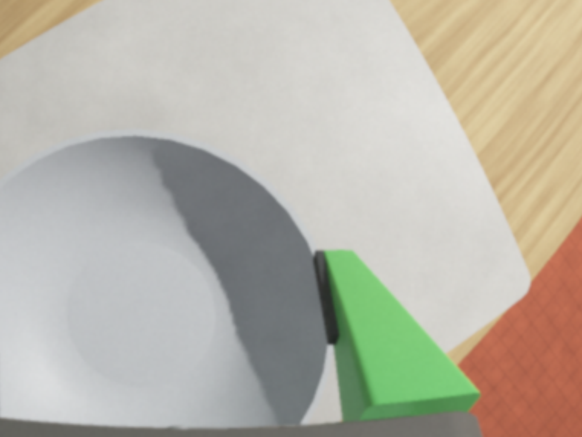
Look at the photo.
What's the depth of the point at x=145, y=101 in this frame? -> The camera sees the point at x=145, y=101 at a depth of 28 cm.
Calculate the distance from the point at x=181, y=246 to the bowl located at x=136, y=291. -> Measured point to point, the point at x=181, y=246 and the bowl located at x=136, y=291 are 3 cm apart.
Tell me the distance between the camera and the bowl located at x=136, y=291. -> From the lens, the bowl located at x=136, y=291 is about 27 cm away.
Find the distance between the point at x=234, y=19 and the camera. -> Looking through the camera, the point at x=234, y=19 is about 28 cm away.
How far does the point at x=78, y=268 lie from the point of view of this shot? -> The distance between the lens and the point at x=78, y=268 is 27 cm.
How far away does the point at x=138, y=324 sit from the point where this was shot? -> The range from the camera to the point at x=138, y=324 is 28 cm.
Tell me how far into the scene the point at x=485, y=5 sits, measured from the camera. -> The point at x=485, y=5 appears at a camera distance of 31 cm.
